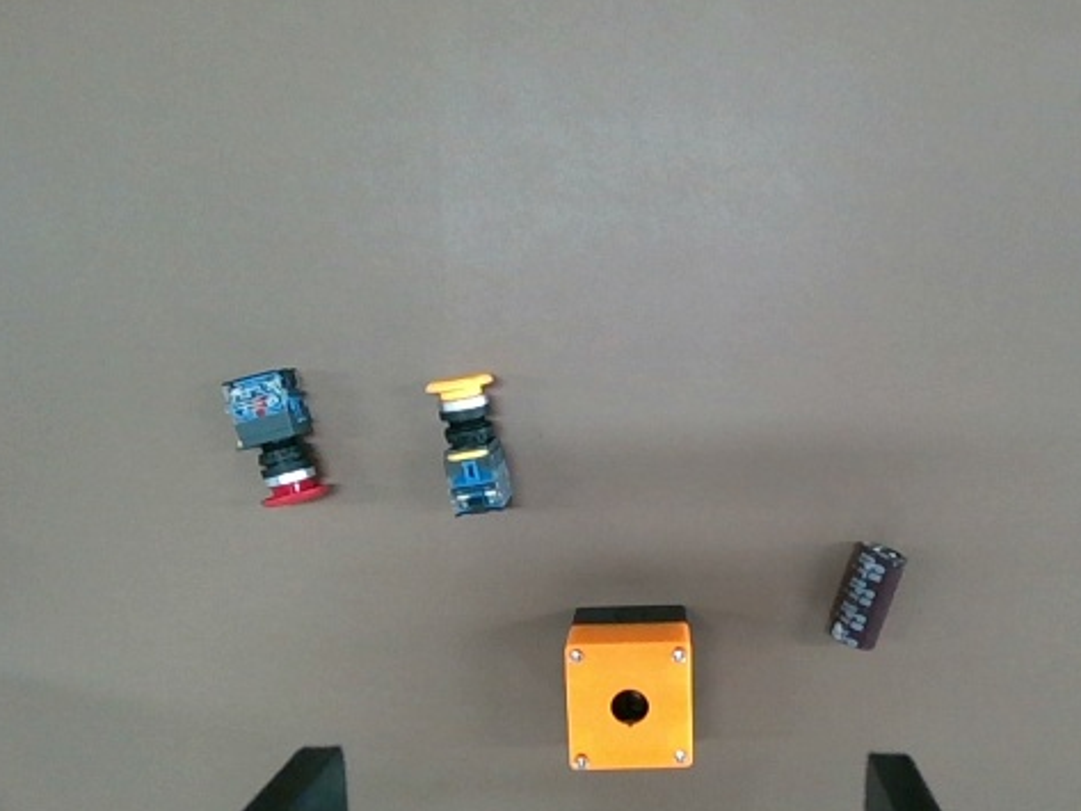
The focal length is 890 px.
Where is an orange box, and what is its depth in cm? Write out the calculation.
Location: (629, 654)
Edge pixels: (628, 608), (628, 768)
Size in the image = 768 - 608 = 160 px
Real size ≈ 9.5 cm
Distance from the camera = focal length * real size / size in the image = 890 * 9.5 / 160 = 52.8 cm
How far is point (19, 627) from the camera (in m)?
0.56
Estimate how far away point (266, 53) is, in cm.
49.5
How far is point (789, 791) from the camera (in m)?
0.59
